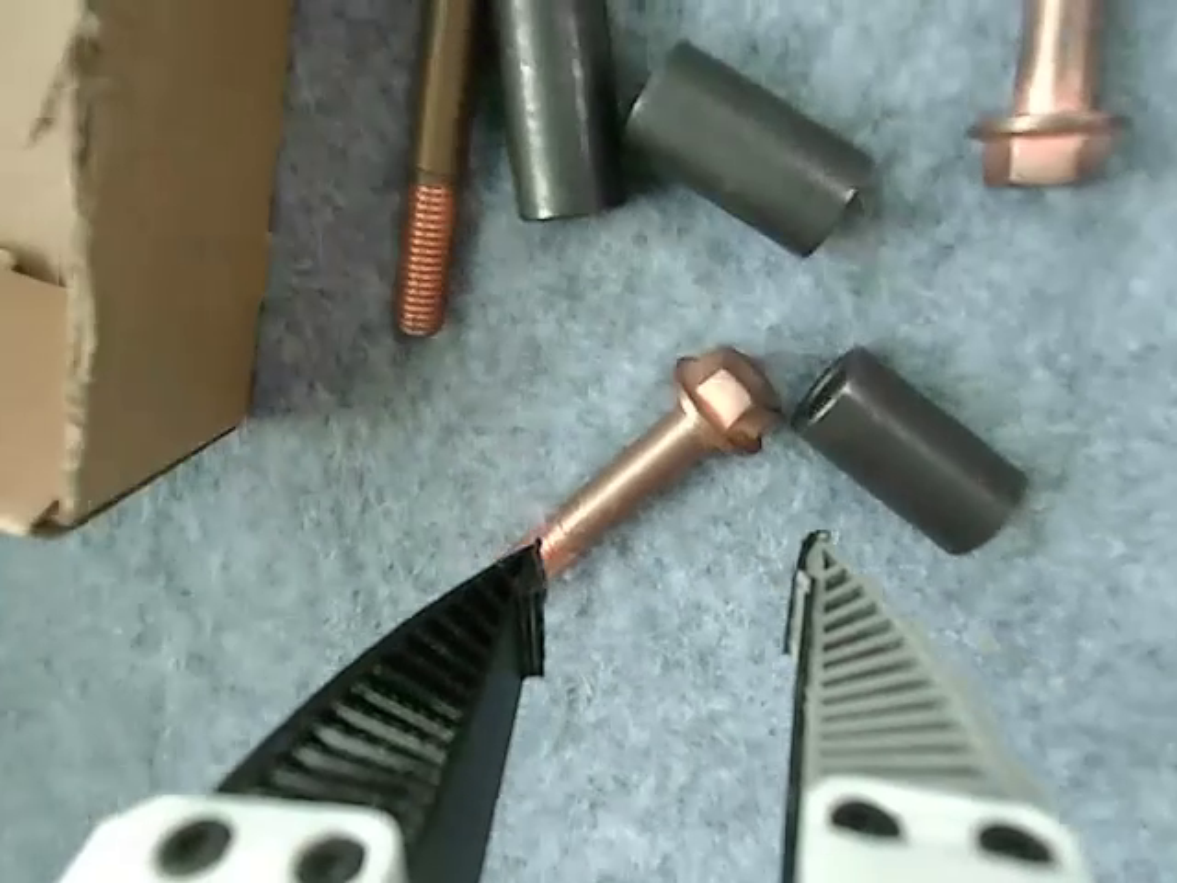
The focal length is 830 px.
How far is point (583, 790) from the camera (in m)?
0.187
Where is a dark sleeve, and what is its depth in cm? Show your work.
Position in the image: (911, 453)
Endpoints: (816, 379), (1002, 527)
Size in pixels = √((1002 - 816)² + (527 - 379)²) = 238 px
Physical size ≈ 3.7 cm
Distance from the camera = focal length × physical size / size in pixels = 830 × 3.7 / 238 = 12.9 cm
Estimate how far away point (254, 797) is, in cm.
7.9
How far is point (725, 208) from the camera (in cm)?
12.7
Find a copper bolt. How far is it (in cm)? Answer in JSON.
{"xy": [644, 468], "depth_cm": 14.5}
